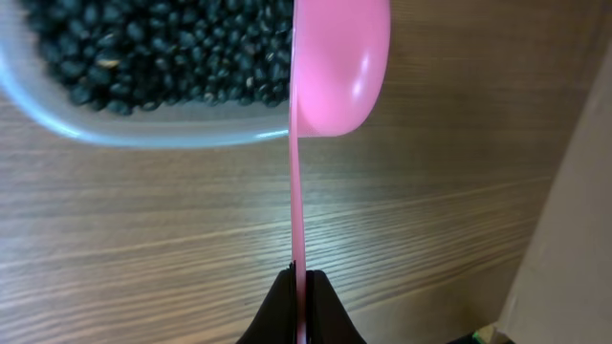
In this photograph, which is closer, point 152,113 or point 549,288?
point 152,113

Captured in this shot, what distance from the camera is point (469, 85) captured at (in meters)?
0.311

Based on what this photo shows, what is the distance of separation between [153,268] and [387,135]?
0.770 ft

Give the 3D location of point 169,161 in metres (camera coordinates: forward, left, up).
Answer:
(0.223, 0.096, 0.007)

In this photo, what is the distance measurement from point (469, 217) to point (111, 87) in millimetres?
405

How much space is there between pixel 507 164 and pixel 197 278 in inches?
14.96

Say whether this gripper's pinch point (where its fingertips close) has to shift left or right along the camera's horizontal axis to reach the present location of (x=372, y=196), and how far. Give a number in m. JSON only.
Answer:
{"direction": "right", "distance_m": 0.071}

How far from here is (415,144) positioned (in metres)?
0.311

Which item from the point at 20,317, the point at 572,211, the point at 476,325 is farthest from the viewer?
the point at 476,325

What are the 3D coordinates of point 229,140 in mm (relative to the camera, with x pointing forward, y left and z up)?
(161, 38, 16)

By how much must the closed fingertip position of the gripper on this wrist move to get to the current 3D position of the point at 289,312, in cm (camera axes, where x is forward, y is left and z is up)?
(-2.7, 0.3, 0.4)

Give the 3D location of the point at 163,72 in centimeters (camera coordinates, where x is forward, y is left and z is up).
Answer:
(16.4, 7.4, 5.3)

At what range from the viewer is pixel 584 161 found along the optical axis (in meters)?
0.420

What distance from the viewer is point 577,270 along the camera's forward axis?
0.444 meters

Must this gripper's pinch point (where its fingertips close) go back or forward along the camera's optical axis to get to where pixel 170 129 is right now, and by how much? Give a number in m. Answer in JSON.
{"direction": "forward", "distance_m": 0.057}

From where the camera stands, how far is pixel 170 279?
0.847 ft

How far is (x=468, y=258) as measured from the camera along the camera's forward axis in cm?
42.9

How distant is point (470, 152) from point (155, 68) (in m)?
0.329

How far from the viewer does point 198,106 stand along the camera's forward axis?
0.569ft

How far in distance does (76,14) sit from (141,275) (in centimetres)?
19.2

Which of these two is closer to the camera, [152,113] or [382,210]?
[152,113]

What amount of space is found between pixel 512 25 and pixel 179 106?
326 mm

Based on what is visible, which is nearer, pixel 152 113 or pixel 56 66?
pixel 56 66

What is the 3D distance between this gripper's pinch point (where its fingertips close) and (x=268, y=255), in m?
0.201

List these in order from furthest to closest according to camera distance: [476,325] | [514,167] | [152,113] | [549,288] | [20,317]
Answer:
[476,325]
[549,288]
[514,167]
[20,317]
[152,113]

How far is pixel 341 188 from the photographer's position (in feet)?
0.967

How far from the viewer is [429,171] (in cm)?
33.4
